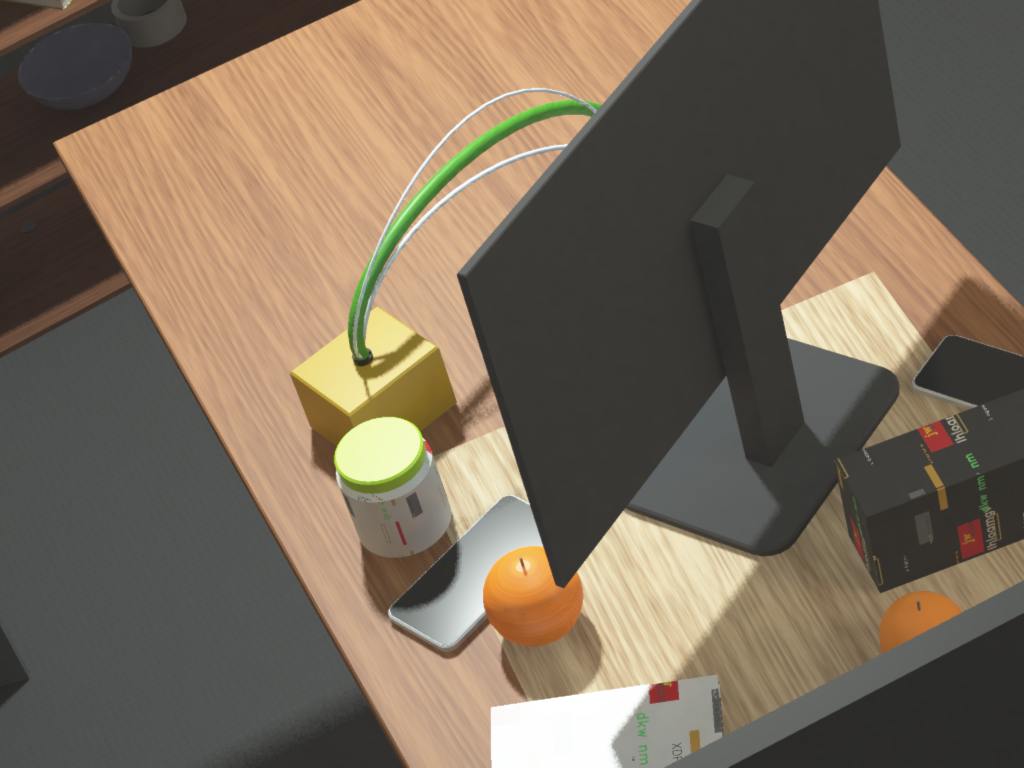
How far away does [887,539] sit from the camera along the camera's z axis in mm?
2129

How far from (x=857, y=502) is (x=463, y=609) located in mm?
341

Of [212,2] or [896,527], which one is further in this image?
[212,2]

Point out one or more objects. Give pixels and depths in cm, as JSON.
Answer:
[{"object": "jar", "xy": [392, 487], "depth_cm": 224.6}, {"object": "monitor", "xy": [691, 284], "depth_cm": 213.3}]

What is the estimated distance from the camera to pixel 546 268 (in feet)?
6.410

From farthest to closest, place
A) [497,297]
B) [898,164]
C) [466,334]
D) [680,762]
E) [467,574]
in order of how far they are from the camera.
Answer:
[898,164] → [466,334] → [467,574] → [497,297] → [680,762]

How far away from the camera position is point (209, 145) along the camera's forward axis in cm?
275.7

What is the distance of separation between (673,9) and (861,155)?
0.490 metres

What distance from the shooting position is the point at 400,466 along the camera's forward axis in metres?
2.246

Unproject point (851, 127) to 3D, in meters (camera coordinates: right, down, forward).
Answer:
(0.281, -0.212, 2.282)

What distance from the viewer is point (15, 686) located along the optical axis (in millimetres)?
3366

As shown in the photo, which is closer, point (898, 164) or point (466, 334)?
point (466, 334)

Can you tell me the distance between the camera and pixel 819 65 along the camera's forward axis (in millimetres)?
2206

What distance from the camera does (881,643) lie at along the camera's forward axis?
2085mm

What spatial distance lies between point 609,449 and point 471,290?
0.868 feet

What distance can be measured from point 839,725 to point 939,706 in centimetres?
6.7

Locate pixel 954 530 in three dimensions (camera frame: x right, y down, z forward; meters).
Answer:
(0.344, 0.114, 2.144)

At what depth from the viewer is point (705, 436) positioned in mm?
2315
